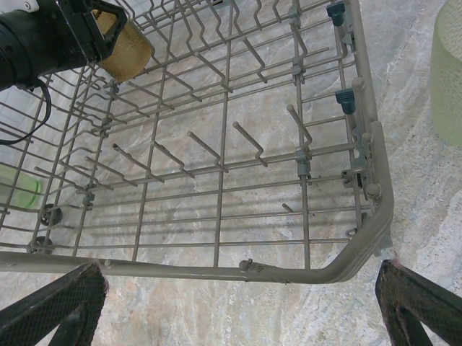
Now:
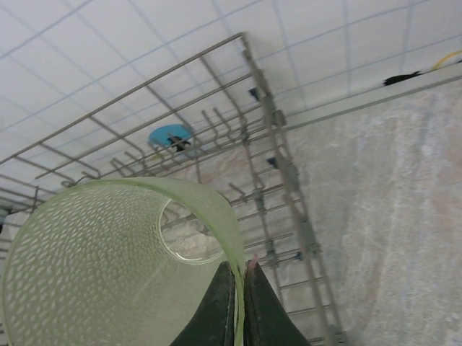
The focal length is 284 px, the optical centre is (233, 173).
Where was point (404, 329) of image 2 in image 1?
[443, 153]
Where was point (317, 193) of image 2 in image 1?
[366, 24]
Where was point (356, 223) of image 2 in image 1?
[408, 50]
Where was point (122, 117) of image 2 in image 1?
out of view
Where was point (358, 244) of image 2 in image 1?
[405, 70]
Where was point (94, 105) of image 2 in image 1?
out of view
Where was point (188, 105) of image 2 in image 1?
out of view
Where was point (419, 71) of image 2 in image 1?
out of view
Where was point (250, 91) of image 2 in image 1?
out of view
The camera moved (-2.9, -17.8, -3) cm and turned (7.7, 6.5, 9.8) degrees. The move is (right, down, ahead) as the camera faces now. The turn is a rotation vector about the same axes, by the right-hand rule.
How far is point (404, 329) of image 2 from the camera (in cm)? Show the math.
Same point in image 1: (443, 153)
Lens distortion: small
Corrected for the turn = (443, 153) rotated by (-7.7, -6.5, -9.8) degrees = (393, 161)
Shift in y = 161 - 329 = -168 px
Pixels from centre = 161 - 173 = -12 px
Depth = (focal length * move down - pixels from centre * move ahead) / shift = (284 * (-17.8) - (-12) * (-3)) / (-168) = (-5055.2 - 36) / (-168) = -5091.2 / (-168) = 30.3 cm
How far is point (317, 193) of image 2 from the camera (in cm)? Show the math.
Same point in image 1: (366, 24)
Lens distortion: small
Corrected for the turn = (366, 24) rotated by (-7.7, -6.5, -9.8) degrees = (301, 59)
Shift in y = 59 - 193 = -134 px
Pixels from centre = 59 - 173 = -114 px
Depth = (focal length * move down - pixels from centre * move ahead) / shift = (284 * (-17.8) - (-114) * (-3)) / (-134) = (-5055.2 - 342) / (-134) = -5397.2 / (-134) = 40.3 cm
